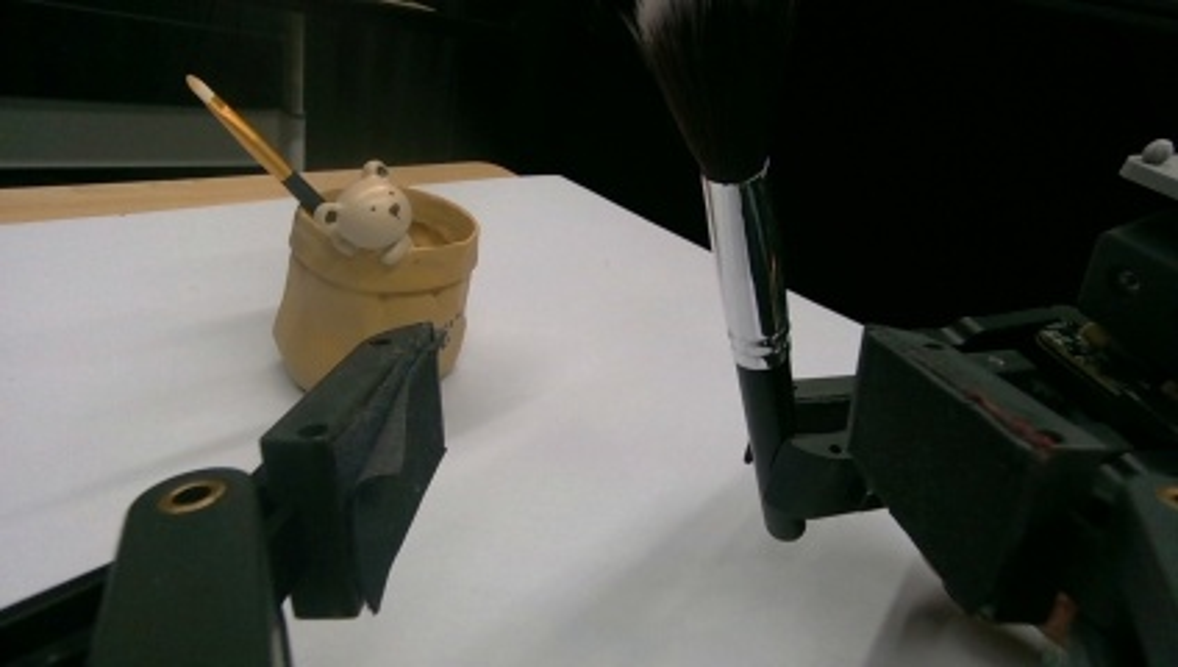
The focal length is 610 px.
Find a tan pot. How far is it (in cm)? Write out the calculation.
Position in the image: (354, 298)
Opposite edges: (284, 295), (467, 279)
Apparent size = sqrt((467 - 284)^2 + (295 - 279)^2) = 184 px
Actual size: about 7.6 cm
Distance from the camera = focal length * actual size / apparent size = 610 * 7.6 / 184 = 25.2 cm
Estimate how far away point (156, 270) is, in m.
0.318
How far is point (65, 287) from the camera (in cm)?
28.7
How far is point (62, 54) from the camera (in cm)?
126.9
